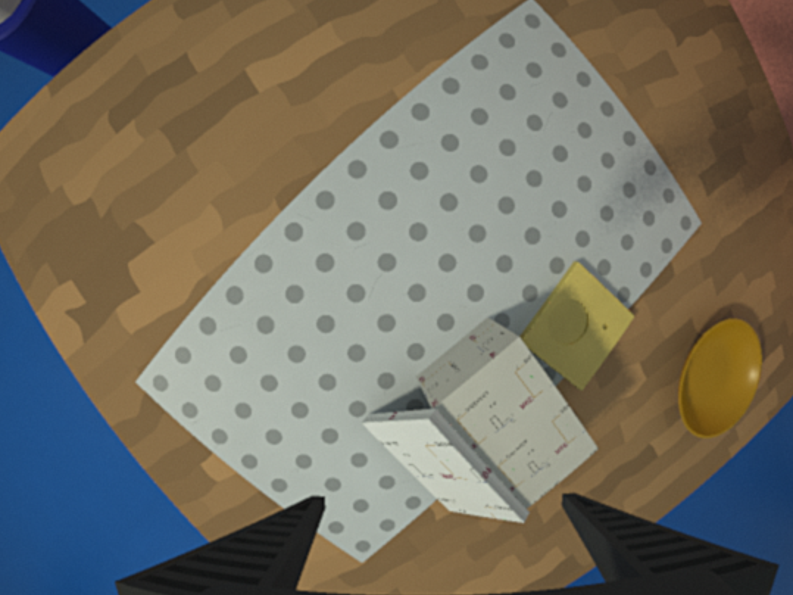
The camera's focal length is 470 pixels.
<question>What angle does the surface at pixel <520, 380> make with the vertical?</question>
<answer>90 deg</answer>
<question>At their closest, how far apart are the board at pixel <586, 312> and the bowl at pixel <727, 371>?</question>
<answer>74 millimeters</answer>
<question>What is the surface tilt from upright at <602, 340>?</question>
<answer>90 deg</answer>
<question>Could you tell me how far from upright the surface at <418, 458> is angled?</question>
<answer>35 deg</answer>
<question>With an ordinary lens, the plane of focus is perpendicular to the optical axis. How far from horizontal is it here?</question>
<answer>11 deg</answer>
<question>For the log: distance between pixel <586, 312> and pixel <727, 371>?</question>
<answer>215 millimeters</answer>
